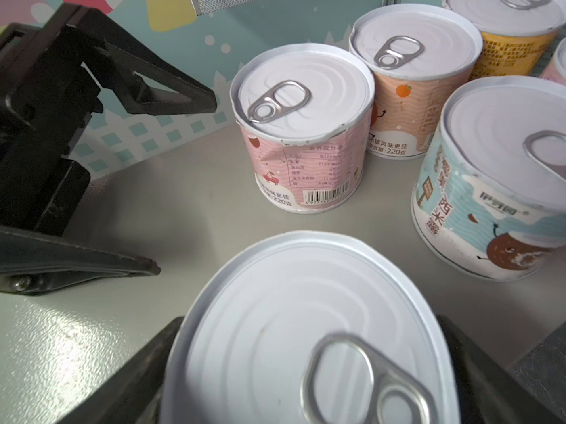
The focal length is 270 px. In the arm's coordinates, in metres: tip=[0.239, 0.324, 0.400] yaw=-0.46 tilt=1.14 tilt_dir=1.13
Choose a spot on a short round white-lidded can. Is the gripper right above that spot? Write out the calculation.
Short round white-lidded can: pixel (310, 344)
Going straight down, the gripper lands at: (307, 336)
Error right in the image: about 0.002 m
Error up in the image: about -0.007 m
Image right, in the arm's axes = (cos(yaw), sin(yaw)) = (cos(-0.46), sin(-0.46)) = (0.896, -0.444)
Image up, in the arm's axes = (-sin(yaw), cos(yaw)) = (0.444, 0.896)
Move = error right * image right + error up * image up = 0.002 * (0.896, -0.444) + (-0.007) * (0.444, 0.896) = (-0.001, -0.007) m
New position = tip + move = (0.239, 0.324) + (-0.001, -0.007) = (0.238, 0.317) m
Length of the move = sqrt((-0.001)^2 + (-0.007)^2) = 0.007 m
Lined up (within 0.02 m)? 0.007 < 0.02, so yes
